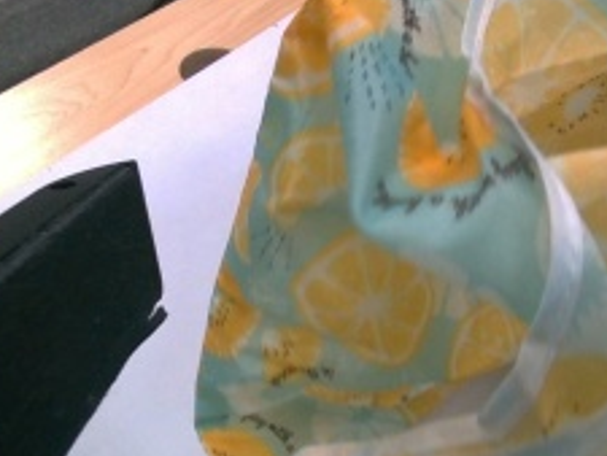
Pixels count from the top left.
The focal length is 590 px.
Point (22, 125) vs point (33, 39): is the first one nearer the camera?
Yes.
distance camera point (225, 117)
~0.397 meters.
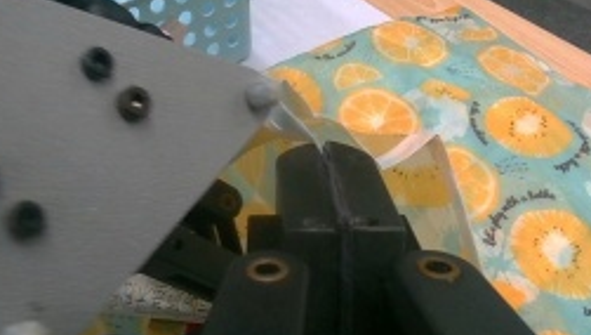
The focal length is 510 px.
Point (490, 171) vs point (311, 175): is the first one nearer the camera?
No.
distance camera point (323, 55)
~0.331 meters.
